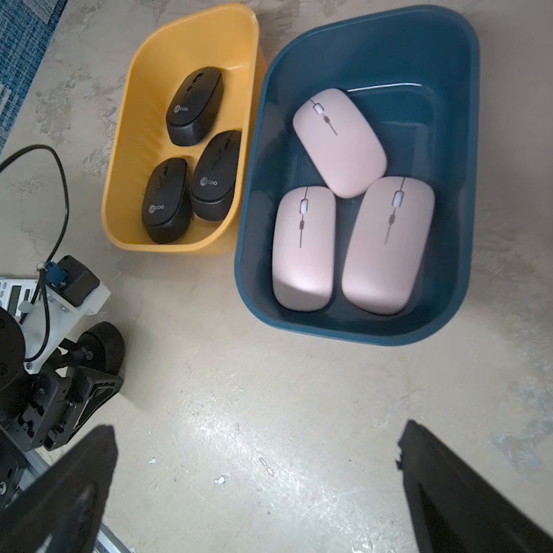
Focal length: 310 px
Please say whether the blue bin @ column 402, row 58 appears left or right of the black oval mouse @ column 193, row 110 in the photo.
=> right
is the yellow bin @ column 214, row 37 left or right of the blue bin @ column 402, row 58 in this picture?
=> left
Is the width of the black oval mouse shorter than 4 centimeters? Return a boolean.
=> false
